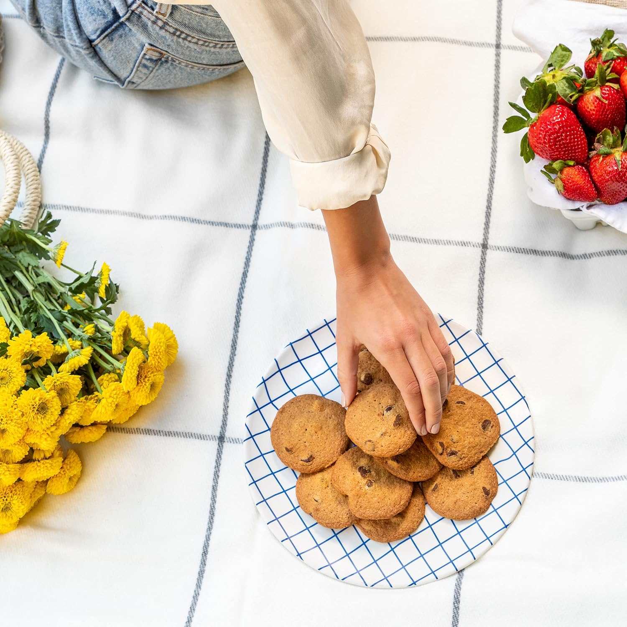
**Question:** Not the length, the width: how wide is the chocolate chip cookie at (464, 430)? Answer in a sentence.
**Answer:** Measured across, the chocolate chip cookie at (464, 430) comes to 58 millimeters.

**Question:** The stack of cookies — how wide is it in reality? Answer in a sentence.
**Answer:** The stack of cookies measures 164 millimeters across.

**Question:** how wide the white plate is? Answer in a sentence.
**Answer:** Edge to edge, the white plate spans 218 millimeters.

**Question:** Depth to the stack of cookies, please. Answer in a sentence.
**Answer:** The stack of cookies sits 718 millimeters from the camera.

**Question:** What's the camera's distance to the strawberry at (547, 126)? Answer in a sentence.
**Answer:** From the lens, the strawberry at (547, 126) is about 740 millimeters away.

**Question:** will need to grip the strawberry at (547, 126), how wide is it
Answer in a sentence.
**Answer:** The strawberry at (547, 126) is roughly 48 millimeters across.

